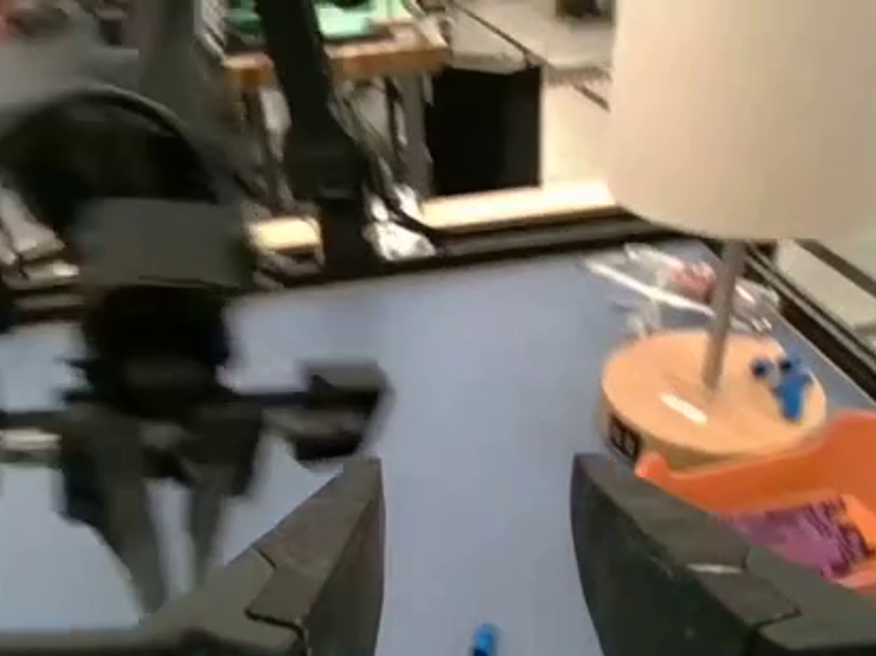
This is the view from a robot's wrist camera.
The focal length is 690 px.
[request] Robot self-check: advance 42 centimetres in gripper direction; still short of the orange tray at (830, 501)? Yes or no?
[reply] No
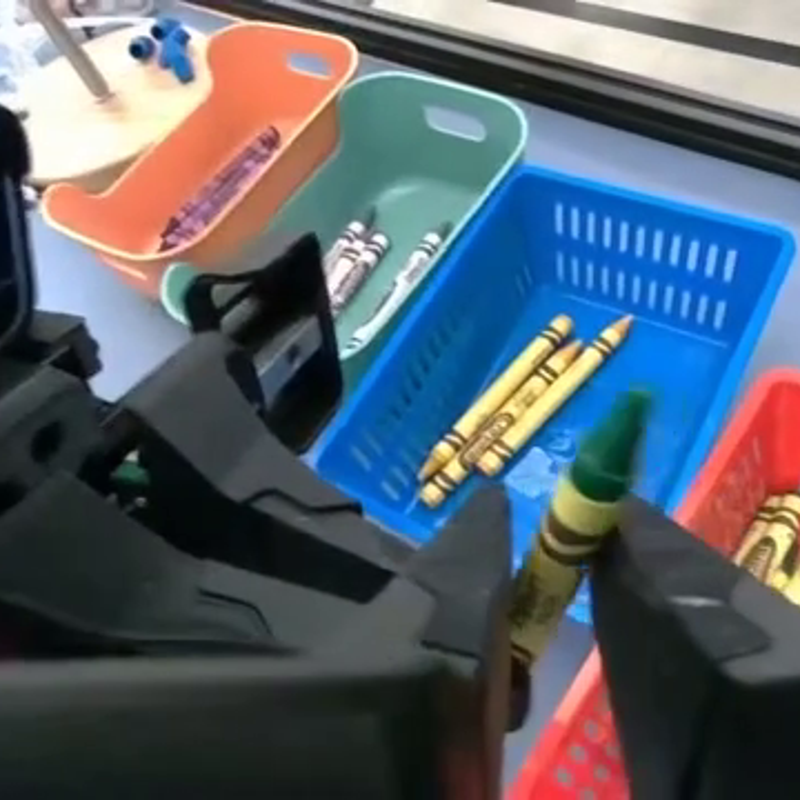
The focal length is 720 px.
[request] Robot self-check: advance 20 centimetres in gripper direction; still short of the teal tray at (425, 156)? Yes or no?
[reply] Yes
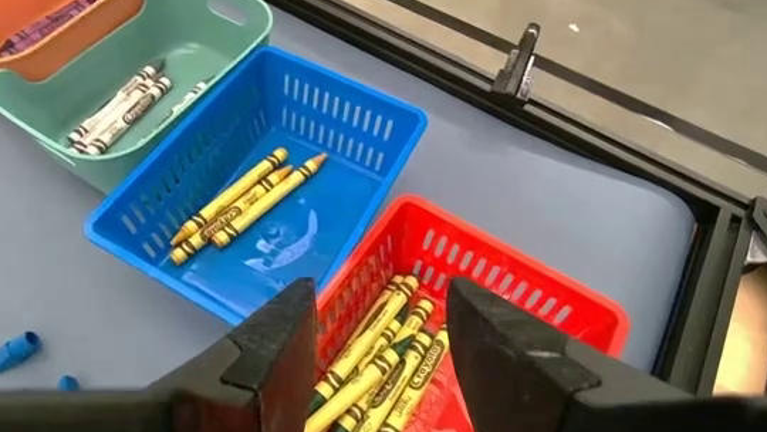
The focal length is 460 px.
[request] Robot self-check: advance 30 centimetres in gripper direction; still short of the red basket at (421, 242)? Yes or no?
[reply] No
